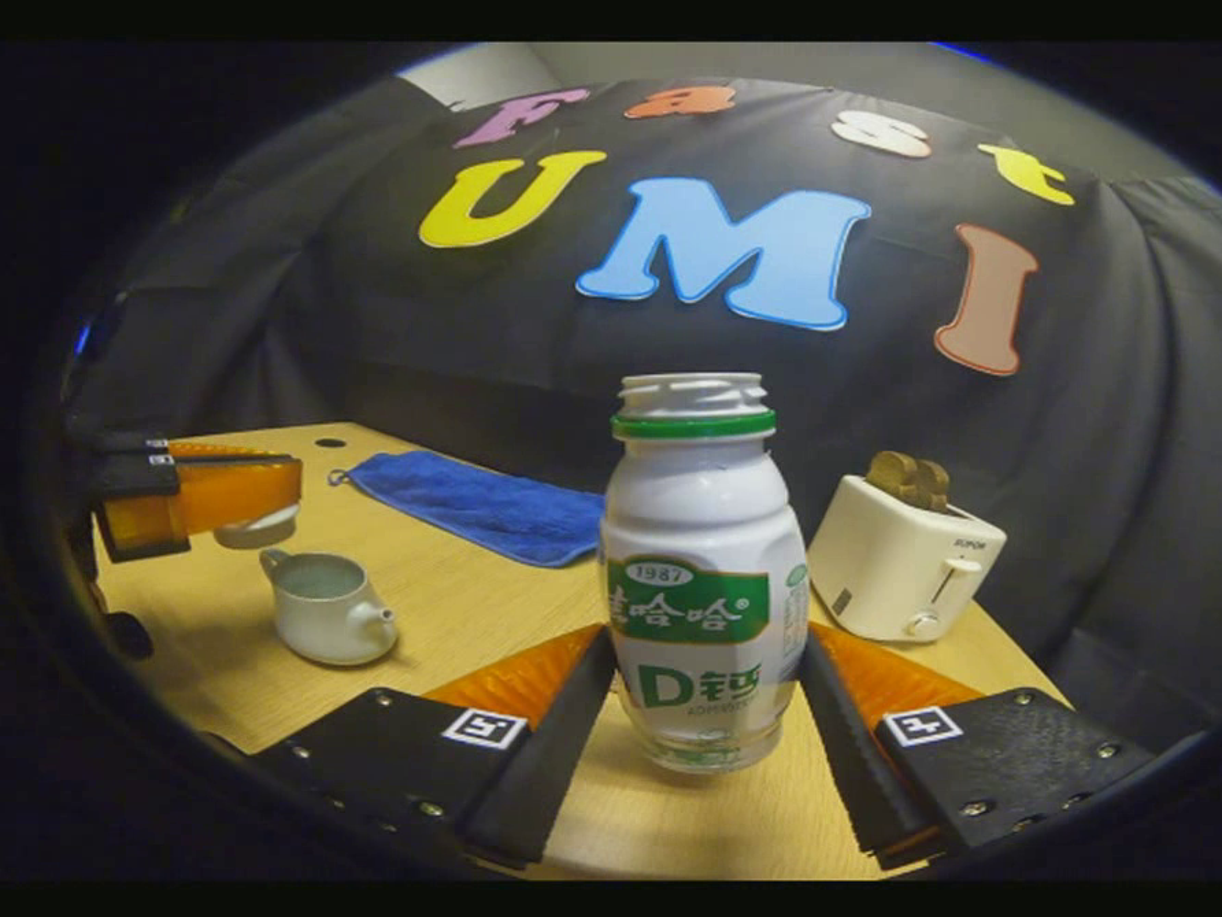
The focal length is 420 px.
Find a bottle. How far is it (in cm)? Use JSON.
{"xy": [702, 535], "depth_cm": 9.6}
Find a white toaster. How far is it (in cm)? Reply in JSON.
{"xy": [902, 559], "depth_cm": 30.4}
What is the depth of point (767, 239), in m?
0.420
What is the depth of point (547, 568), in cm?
35.9
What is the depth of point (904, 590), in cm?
30.8
